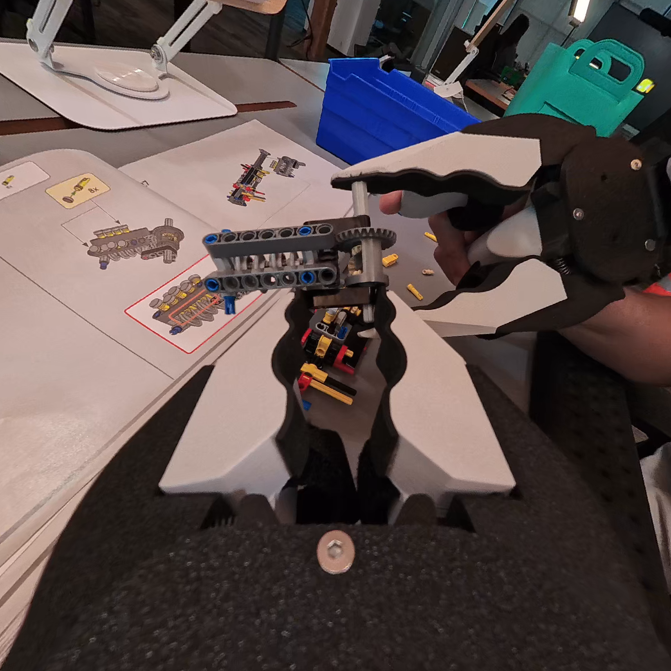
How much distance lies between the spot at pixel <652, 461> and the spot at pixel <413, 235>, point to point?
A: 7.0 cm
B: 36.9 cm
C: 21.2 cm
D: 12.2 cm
B
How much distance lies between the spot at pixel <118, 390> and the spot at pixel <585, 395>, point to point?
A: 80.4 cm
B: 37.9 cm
B
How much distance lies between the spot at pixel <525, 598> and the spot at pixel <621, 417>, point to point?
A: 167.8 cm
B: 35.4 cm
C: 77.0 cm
B
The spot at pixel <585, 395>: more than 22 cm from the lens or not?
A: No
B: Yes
B
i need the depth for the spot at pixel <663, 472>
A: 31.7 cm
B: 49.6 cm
A
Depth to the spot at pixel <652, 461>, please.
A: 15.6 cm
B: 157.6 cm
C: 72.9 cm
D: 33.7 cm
D
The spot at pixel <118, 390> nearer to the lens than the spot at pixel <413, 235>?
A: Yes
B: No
A
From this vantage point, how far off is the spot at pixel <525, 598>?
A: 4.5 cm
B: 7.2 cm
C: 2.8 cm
A
